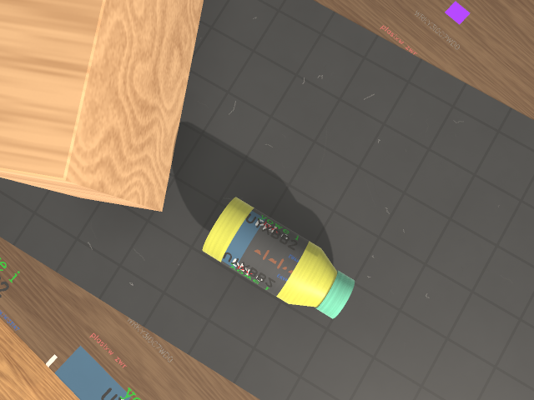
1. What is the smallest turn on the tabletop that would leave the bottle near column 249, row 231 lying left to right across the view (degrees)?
31
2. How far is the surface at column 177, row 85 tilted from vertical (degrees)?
0
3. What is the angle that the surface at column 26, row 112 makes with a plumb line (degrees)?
90
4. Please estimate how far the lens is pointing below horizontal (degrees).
84
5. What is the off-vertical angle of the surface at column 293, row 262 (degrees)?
79
